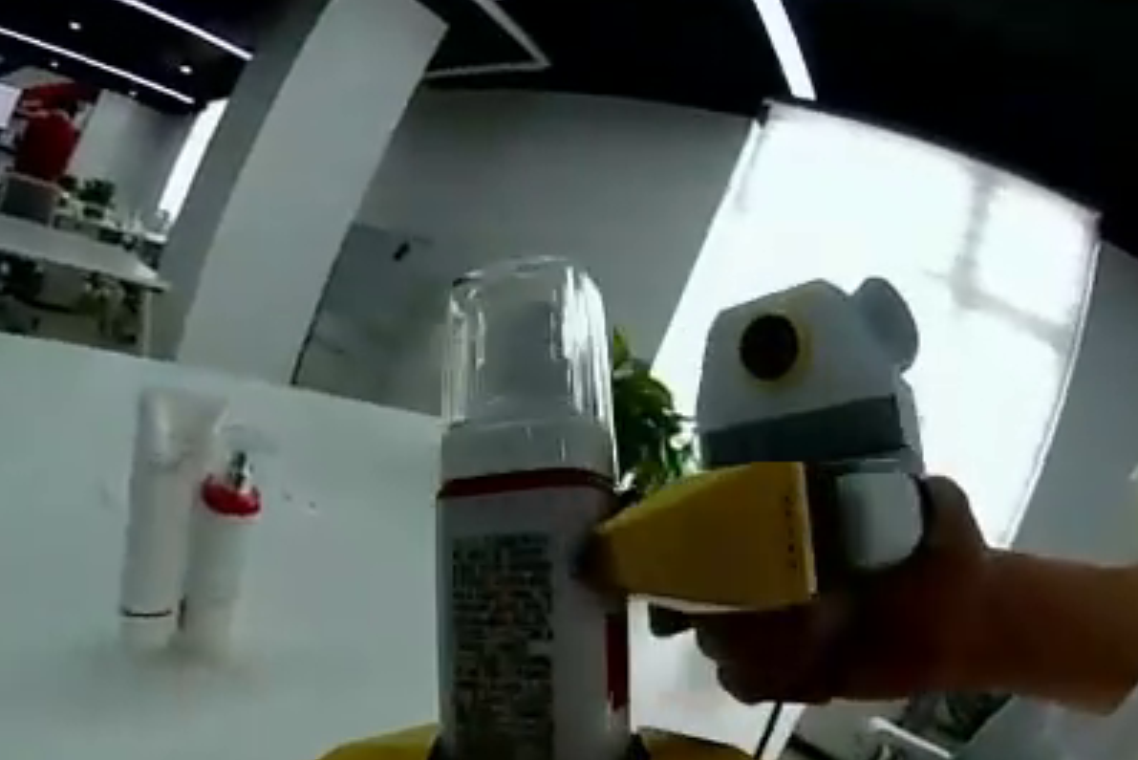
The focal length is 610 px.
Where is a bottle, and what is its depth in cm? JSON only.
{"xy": [534, 618], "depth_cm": 9.1}
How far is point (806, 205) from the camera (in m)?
2.350
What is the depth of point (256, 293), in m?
2.608
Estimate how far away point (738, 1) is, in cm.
205.7
